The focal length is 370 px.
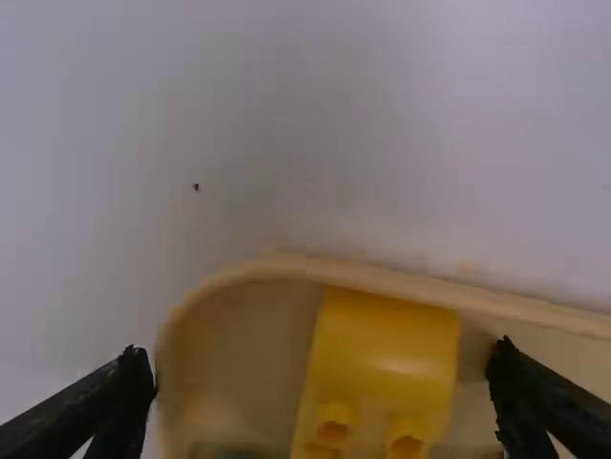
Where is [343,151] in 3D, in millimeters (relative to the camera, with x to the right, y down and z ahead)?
(7, -18, 83)

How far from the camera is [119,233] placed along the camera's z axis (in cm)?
9.7

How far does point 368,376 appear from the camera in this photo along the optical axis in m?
0.08

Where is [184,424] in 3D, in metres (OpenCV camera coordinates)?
(-0.040, 0.059, 0.115)

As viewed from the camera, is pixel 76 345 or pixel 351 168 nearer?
pixel 351 168

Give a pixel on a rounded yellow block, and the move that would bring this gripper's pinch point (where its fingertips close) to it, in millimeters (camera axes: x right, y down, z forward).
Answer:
[382, 355], offset (14, -9, -17)

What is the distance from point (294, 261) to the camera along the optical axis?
91mm

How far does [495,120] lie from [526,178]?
0.050 ft

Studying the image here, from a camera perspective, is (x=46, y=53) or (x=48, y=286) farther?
(x=48, y=286)

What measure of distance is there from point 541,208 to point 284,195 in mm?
59

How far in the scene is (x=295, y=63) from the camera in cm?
7.6

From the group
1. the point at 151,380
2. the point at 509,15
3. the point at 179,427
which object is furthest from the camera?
the point at 179,427

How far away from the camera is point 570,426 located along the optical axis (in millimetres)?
65

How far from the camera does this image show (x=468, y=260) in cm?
9.1

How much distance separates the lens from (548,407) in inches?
2.80

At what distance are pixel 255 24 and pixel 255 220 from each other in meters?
0.04

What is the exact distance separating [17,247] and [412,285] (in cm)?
10.7

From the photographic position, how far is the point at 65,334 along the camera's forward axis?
11.5 centimetres
